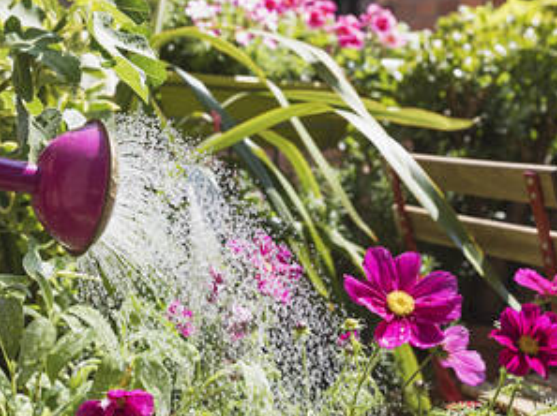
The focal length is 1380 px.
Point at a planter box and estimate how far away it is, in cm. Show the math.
Location: (248, 105)
Endpoints: (160, 87), (346, 126)
Size in pixels = √((346 - 160)² + (126 - 87)²) = 190 px
Physical size ≈ 41.1 cm
Distance from the camera = focal length · physical size / size in pixels = 1380 · 41.1 / 190 = 298.5 cm
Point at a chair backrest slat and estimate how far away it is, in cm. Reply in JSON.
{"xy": [499, 238], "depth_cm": 250.2}
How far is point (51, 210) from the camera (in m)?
1.581
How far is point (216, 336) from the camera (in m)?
1.948
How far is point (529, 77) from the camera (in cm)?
339.8
